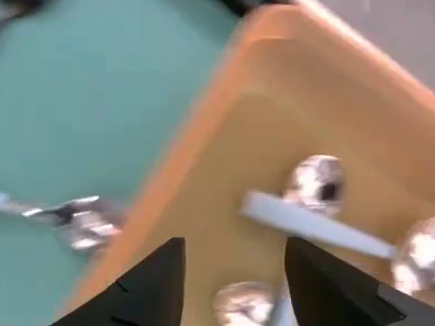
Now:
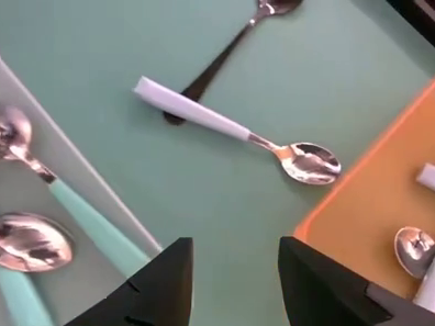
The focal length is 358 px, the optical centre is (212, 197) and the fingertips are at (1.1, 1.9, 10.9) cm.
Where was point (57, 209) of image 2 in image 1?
out of view
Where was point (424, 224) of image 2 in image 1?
[257, 274]
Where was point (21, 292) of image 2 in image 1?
out of view
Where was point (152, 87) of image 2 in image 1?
out of view
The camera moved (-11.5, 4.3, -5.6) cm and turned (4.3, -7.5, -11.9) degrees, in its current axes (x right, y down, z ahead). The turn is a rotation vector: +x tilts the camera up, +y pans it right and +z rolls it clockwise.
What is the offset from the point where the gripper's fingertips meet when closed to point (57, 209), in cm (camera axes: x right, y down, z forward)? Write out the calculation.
Same point in image 1: out of view, so can't triangulate
Depth by eye ~ 25.1 cm
Right of the camera = (x - centre x) * depth / focal length = (57 - 212) * 25.1 / 358 = -10.9 cm
Down from the camera = (y - centre y) * depth / focal length = (209 - 197) * 25.1 / 358 = 0.8 cm
From the fingertips = (right, down, depth) - fingertips = (-10.9, 0.8, 25.1) - (1.1, 1.9, 10.9) = (-12.0, -1.1, 14.2) cm
Between the fingers? no
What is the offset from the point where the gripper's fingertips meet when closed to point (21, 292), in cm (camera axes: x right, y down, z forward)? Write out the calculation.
Same point in image 1: out of view, so can't triangulate
Depth by eye ~ 22.8 cm
Right of the camera = (x - centre x) * depth / focal length = (21 - 212) * 22.8 / 358 = -12.2 cm
Down from the camera = (y - centre y) * depth / focal length = (292 - 197) * 22.8 / 358 = 6.1 cm
From the fingertips = (right, down, depth) - fingertips = (-12.2, 6.1, 22.8) - (1.1, 1.9, 10.9) = (-13.3, 4.2, 11.9) cm
Between the fingers? no
